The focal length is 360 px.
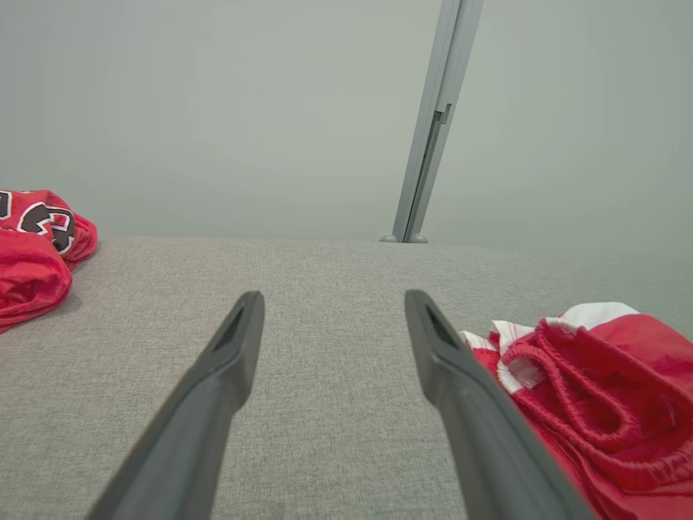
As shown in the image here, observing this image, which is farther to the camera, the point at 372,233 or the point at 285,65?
the point at 372,233

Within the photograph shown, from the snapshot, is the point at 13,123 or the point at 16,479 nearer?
the point at 16,479

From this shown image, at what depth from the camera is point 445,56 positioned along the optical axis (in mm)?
588

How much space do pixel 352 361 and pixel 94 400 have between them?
0.154 meters

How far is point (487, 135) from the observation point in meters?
0.676

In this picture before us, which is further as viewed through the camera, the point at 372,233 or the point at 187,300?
the point at 372,233

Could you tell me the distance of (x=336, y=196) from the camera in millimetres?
689

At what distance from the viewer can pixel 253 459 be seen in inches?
7.21

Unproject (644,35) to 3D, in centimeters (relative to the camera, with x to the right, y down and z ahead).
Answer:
(53.1, -40.0, 61.2)

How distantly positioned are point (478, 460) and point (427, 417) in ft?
0.546

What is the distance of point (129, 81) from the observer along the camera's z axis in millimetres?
528

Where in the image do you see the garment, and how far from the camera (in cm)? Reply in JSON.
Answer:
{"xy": [639, 412], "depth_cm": 19.5}

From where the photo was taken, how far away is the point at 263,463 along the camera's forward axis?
18.3 centimetres

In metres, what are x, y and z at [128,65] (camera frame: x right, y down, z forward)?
(-0.325, -0.290, 0.516)

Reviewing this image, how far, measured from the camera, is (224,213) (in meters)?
0.668

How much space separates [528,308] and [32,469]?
36.0 centimetres

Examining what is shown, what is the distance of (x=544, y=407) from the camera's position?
21.4 centimetres

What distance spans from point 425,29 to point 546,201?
0.442 metres
